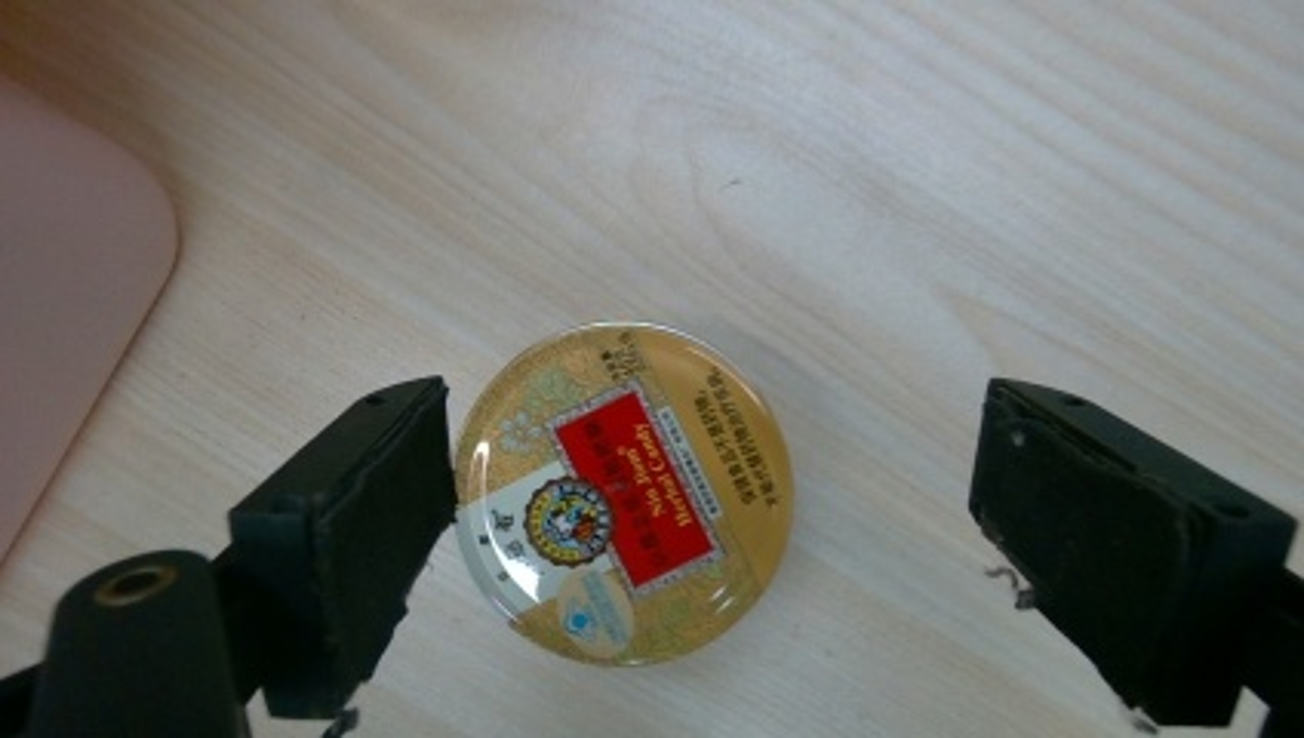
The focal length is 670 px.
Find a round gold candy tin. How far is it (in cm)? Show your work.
Pixel: (622, 468)
Endpoints: (624, 324), (624, 662)
Apparent size = 662 − 324 = 338 px
Real size ≈ 6.8 cm
Distance from the camera = focal length × real size / apparent size = 670 × 6.8 / 338 = 13.5 cm
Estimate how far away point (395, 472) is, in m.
0.079
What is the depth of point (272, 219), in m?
0.156
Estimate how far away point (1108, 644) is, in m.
0.072
